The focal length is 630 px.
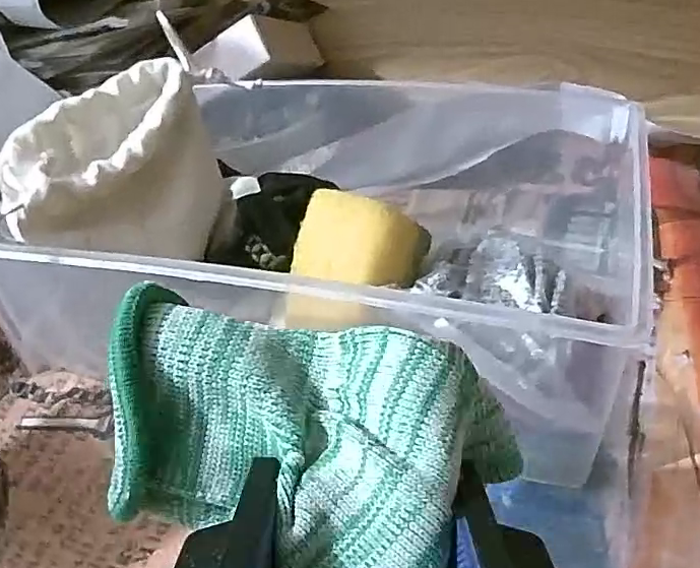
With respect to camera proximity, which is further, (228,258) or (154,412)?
(228,258)

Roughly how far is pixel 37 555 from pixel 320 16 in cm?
36.1

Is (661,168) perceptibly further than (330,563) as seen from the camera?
Yes

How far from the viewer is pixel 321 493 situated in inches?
4.23

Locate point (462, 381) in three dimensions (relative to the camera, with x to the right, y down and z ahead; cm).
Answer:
(2.2, 1.9, 11.9)

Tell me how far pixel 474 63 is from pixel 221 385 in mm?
320

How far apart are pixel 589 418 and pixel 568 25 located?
26.9 centimetres

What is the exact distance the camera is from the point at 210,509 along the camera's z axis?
0.394 feet

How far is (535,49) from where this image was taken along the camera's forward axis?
14.08 inches

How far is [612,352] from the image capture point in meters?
0.146

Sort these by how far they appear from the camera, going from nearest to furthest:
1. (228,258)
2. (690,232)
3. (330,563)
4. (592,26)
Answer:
(330,563) < (228,258) < (690,232) < (592,26)

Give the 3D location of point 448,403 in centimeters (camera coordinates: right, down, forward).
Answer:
(1.8, 2.2, 11.5)

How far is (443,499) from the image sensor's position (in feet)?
0.341

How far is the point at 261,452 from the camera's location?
0.118 metres

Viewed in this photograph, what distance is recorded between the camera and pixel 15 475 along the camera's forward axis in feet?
0.734

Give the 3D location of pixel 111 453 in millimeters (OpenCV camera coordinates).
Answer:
(-95, 66, 229)

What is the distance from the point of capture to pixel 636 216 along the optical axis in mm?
182

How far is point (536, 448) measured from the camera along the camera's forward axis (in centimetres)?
18.0

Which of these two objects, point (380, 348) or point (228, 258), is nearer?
point (380, 348)

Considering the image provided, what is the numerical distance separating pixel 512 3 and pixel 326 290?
0.882ft

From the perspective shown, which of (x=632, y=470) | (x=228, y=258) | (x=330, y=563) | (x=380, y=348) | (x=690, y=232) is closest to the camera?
(x=330, y=563)

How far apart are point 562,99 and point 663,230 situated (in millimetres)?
89

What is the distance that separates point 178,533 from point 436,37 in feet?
1.069
